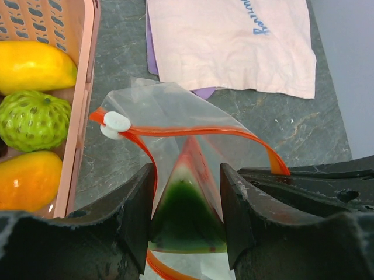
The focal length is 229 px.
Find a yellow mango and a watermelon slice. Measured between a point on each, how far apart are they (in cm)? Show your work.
Yellow mango: at (32, 64), depth ~ 26.4 cm
Watermelon slice: at (188, 225), depth ~ 13.2 cm
Difference in the image plane ~ 23.0 cm
Depth difference = 26.4 - 13.2 = 13.2 cm
Total distance = sqrt(difference in the image plane**2 + depth difference**2) = sqrt(23.0**2 + 13.2**2) = 26.5 cm
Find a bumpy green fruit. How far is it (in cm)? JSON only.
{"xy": [32, 120], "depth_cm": 24.1}
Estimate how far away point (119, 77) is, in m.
0.371
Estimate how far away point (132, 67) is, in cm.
38.3
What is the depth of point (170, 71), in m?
0.404
